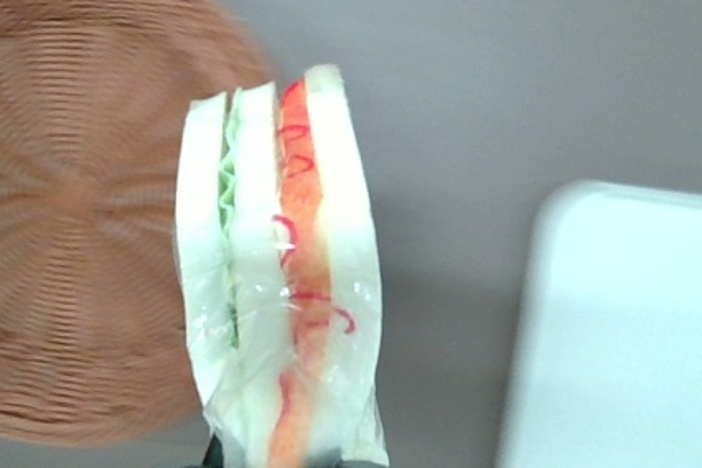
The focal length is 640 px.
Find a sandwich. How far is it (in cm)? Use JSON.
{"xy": [280, 315], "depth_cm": 14.0}
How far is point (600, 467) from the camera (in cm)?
41.3
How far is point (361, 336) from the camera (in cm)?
13.9
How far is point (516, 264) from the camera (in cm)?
40.5
